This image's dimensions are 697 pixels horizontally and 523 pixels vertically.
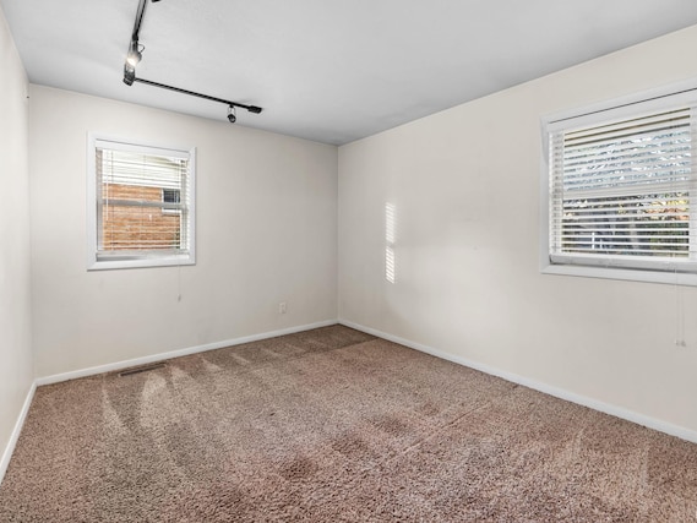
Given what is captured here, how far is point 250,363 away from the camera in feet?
11.4

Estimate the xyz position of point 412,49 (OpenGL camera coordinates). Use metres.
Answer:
(0.42, 1.42, -2.41)

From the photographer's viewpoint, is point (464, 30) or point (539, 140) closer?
point (464, 30)

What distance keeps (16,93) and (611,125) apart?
4104 millimetres

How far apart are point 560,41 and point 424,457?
107 inches

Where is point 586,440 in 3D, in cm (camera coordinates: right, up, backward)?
(146, -110, -226)

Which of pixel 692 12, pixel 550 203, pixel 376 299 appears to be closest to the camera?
pixel 692 12

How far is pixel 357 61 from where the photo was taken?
257cm

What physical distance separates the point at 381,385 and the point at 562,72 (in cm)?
281

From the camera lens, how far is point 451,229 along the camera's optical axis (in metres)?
3.56

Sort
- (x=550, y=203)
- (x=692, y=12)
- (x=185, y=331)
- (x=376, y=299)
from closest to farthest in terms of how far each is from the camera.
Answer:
(x=692, y=12), (x=550, y=203), (x=185, y=331), (x=376, y=299)

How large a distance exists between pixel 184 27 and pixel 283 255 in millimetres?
2674

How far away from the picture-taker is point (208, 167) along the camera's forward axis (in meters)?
3.74

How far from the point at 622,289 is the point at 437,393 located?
1491mm

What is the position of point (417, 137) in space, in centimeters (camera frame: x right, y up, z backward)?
(72, 132, -384)

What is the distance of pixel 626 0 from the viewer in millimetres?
1954

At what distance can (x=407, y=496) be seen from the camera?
1.73m

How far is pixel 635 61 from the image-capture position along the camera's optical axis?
242cm

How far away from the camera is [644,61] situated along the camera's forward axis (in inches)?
94.0

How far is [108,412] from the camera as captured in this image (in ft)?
8.07

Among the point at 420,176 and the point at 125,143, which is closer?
the point at 125,143

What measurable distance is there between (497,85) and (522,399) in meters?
2.52

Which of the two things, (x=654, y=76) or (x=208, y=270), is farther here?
(x=208, y=270)
